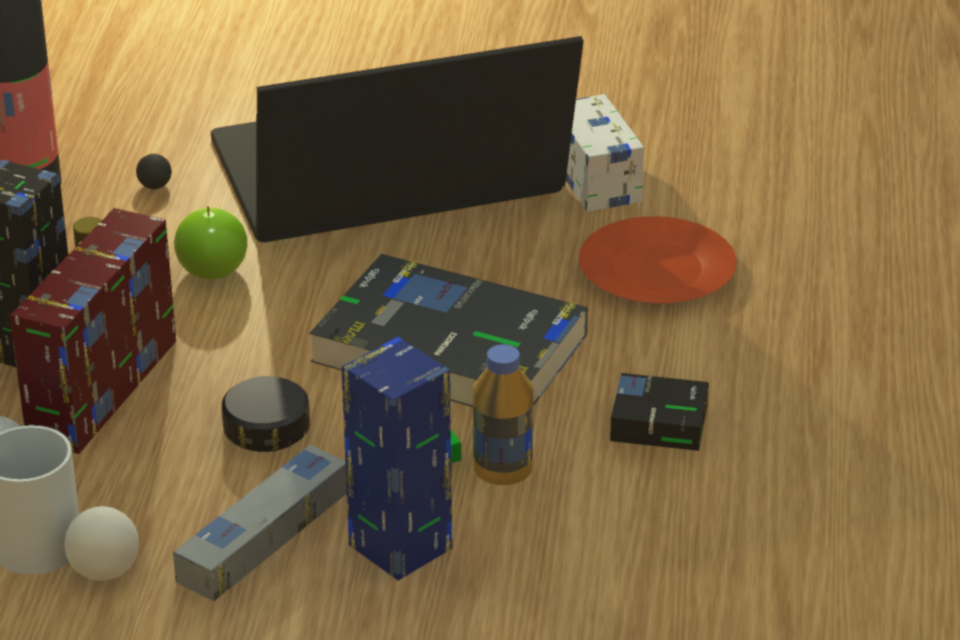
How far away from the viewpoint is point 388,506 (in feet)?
7.626

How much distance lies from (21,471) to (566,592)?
1.686 feet

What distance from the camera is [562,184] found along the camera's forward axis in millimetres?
2901

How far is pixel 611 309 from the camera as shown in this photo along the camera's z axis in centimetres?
272.0

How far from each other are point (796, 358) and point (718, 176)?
355mm

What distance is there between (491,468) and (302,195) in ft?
1.528

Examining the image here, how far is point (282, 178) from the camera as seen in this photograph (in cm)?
276.1

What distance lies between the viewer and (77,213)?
2.877 meters

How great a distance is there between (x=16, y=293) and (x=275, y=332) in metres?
0.273

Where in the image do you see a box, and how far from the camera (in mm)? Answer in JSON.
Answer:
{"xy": [260, 523], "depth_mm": 2375}

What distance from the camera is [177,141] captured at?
300.2 cm

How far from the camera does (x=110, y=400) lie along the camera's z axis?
8.396 feet

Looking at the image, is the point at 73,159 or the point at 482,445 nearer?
the point at 482,445

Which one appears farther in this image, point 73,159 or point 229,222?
point 73,159

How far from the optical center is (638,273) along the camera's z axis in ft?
9.080

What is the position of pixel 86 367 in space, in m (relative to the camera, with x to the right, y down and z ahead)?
(-0.376, 0.045, 2.495)

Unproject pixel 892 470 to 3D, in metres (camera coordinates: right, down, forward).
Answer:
(0.394, 0.144, 2.495)

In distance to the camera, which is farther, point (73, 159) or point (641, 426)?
point (73, 159)
